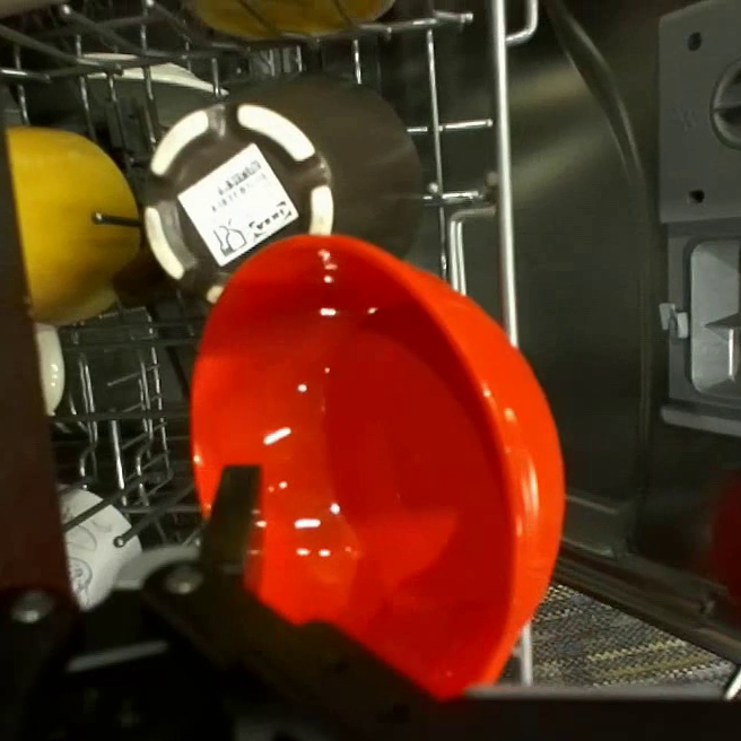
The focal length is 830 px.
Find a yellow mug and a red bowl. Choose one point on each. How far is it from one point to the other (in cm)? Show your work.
Yellow mug: at (70, 184), depth: about 31.8 cm
Red bowl: at (366, 388), depth: about 25.0 cm
Difference across the image: about 13.7 cm
Depth difference = 31.8 - 25.0 = 6.8 cm
Distance = sqrt(difference across the image^2 + depth difference^2) = sqrt(13.7^2 + 6.8^2) = 15.3 cm
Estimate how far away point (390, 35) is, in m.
0.348
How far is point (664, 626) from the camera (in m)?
0.475
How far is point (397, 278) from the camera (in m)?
0.202
